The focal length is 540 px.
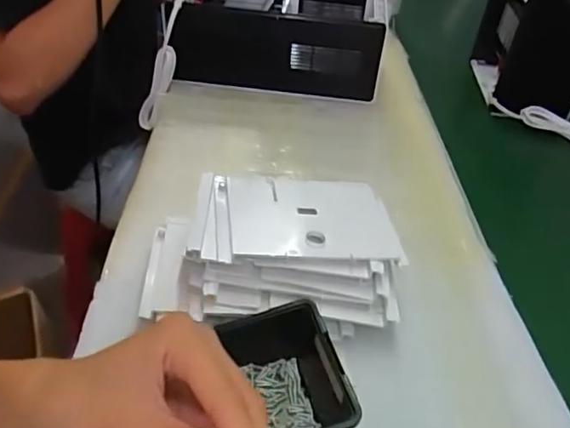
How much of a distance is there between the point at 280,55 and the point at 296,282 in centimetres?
44.4

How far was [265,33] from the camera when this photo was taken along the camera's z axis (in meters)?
0.812

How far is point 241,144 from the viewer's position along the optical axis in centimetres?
77.6

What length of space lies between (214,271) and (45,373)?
0.775 ft

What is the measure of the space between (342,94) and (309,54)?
0.085 m

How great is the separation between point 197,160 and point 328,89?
262mm

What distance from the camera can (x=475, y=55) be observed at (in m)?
1.049

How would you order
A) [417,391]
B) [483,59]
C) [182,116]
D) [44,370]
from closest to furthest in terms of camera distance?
[44,370], [417,391], [182,116], [483,59]

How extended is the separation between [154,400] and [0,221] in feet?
6.971

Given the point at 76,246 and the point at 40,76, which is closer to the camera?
the point at 40,76

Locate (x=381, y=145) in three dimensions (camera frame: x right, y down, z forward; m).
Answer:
(0.144, -0.103, 0.807)

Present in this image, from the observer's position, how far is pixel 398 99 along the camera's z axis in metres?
0.907

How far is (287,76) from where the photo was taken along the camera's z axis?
2.846ft

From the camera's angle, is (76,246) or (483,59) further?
(76,246)

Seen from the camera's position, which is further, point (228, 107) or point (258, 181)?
point (228, 107)

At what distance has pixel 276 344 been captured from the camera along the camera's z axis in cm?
51.2

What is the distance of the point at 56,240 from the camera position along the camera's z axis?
207.3 cm

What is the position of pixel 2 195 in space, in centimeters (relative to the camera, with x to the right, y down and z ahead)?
(-111.6, -7.8, 215.3)

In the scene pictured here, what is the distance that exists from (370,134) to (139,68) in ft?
1.527

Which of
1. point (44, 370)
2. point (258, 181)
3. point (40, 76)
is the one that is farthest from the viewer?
point (40, 76)

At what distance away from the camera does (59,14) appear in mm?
679

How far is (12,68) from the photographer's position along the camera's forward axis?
0.694 metres

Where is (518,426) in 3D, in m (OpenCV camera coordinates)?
(0.205, 0.185, 0.488)
